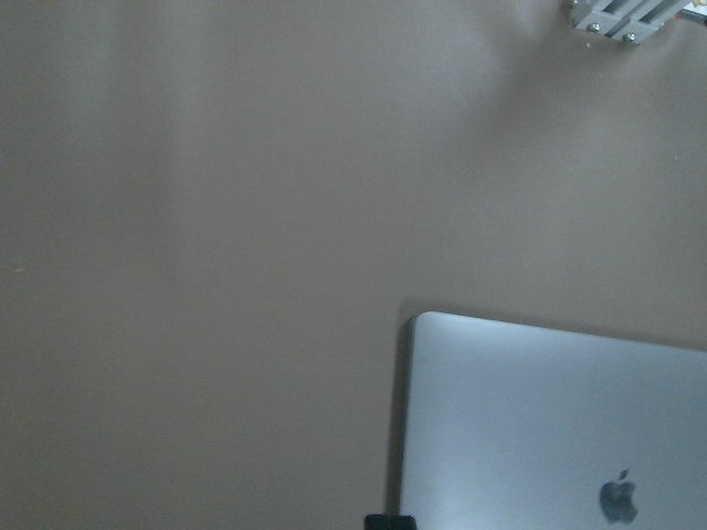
distance from camera to the spot at (546, 152) (mm):
403
depth at the spot at (377, 324) (mm):
358
deeper of the spot at (219, 290) and the spot at (667, 40):
spot at (667, 40)
the spot at (219, 290) → the spot at (144, 216) length (mm):
68
the spot at (362, 212) distance from lens (mm):
366
